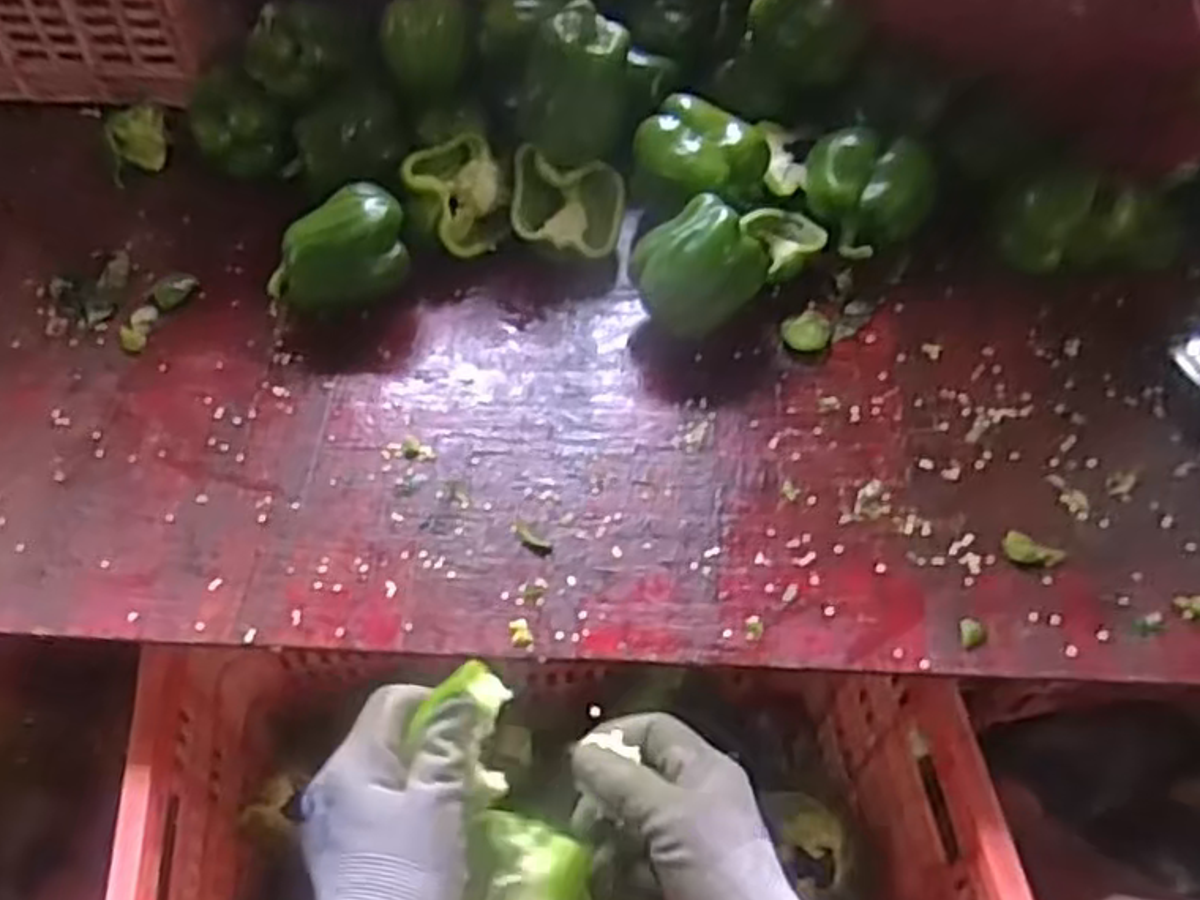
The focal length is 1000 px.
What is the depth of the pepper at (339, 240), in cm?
70.7
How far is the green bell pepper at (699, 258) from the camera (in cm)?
67.7
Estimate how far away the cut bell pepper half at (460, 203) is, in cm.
73.5
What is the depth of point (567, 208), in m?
0.704
